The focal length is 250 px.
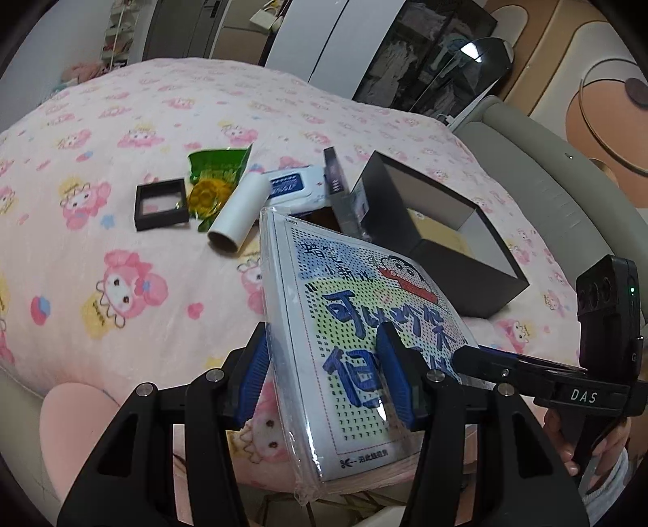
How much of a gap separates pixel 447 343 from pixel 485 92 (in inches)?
80.79

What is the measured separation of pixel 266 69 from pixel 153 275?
4.131 feet

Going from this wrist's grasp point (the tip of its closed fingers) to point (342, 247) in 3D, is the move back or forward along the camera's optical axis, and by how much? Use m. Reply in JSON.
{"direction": "forward", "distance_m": 0.049}

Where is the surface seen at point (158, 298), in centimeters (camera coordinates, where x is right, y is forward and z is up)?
(-15.2, 19.4, -3.2)

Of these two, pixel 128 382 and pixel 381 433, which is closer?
pixel 381 433

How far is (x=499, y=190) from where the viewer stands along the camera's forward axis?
2.690 feet

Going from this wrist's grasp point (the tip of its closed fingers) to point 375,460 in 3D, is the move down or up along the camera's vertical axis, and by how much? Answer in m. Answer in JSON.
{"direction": "down", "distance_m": 0.046}

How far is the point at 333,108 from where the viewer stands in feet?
2.892

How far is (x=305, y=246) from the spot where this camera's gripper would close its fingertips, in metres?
0.055

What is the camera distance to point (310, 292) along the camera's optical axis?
130mm

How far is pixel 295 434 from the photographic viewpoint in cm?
8.3

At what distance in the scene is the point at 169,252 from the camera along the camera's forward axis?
0.227m

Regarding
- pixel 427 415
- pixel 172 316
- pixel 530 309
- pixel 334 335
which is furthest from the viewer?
pixel 530 309

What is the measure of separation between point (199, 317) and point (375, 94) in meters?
2.161

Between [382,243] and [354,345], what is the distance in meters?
0.218

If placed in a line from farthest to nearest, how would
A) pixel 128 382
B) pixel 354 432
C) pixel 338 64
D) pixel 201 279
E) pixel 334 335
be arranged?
pixel 338 64, pixel 201 279, pixel 128 382, pixel 334 335, pixel 354 432

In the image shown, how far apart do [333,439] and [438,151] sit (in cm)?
109.4

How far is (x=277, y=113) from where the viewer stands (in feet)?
1.924

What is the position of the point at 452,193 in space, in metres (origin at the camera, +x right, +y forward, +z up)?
(0.275, 0.464, 0.149)

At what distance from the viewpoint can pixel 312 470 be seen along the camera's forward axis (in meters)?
0.069

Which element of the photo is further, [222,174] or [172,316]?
[222,174]

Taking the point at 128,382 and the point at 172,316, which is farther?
the point at 172,316

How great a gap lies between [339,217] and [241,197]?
118 millimetres

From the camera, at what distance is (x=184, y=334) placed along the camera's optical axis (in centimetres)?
18.8

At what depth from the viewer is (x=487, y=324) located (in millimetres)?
377

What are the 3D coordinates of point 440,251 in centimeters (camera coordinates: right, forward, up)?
(13.3, 25.8, 1.4)

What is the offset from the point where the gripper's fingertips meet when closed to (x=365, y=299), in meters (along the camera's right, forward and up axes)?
(0.026, 0.018, 0.013)
